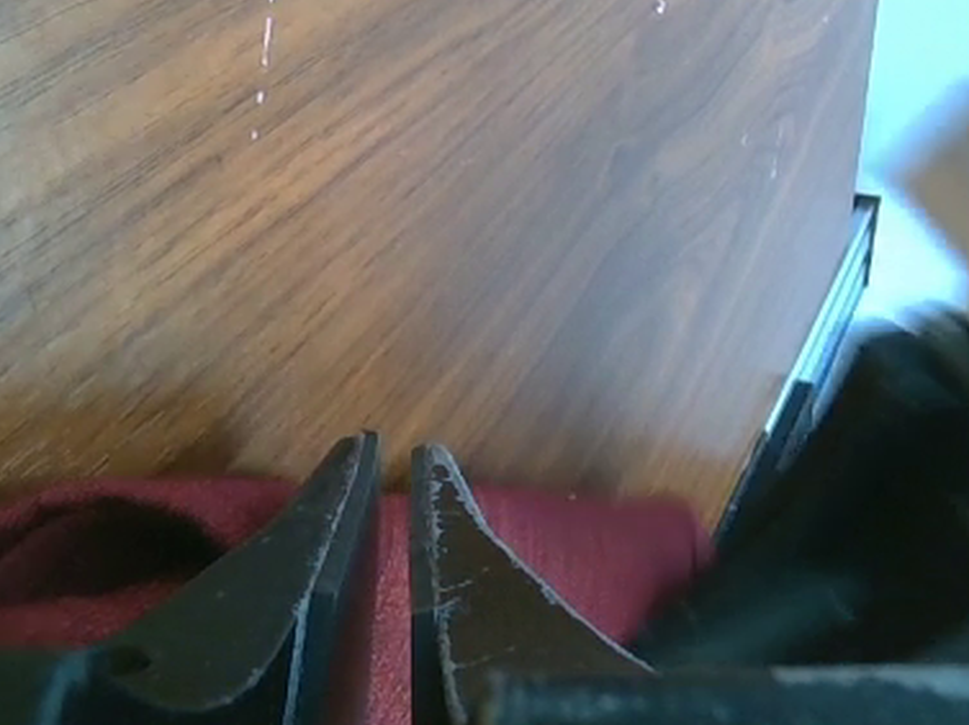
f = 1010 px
**Question:** you're the gripper. is the dark red cloth napkin at (68, 561) less than 7.6 centimeters from your fingertips?
**Answer:** Yes

